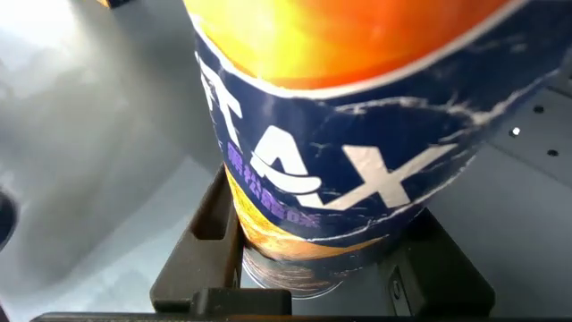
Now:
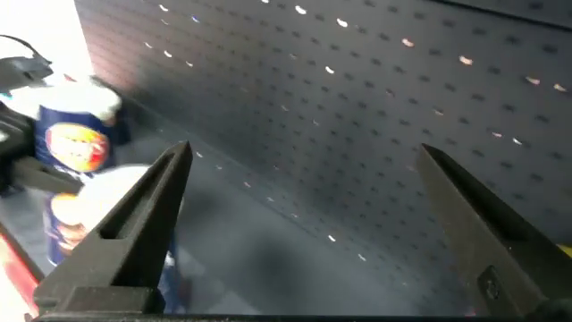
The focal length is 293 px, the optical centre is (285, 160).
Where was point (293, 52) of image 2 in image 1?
out of view
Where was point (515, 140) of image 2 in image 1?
out of view
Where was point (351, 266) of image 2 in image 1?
out of view
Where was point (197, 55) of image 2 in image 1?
out of view
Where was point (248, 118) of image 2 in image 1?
out of view
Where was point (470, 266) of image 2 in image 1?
on the gripper
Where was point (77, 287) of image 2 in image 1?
on the gripper
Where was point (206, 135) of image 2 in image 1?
out of view
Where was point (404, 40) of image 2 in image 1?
out of view
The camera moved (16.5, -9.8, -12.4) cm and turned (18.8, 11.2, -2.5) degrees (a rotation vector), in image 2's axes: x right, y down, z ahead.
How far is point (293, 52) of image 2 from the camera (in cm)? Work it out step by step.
In image 1: out of view, so can't triangulate
Estimated depth ~ 35.3 cm
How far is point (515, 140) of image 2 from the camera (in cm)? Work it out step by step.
In image 1: out of view, so can't triangulate
Estimated depth ~ 25.0 cm
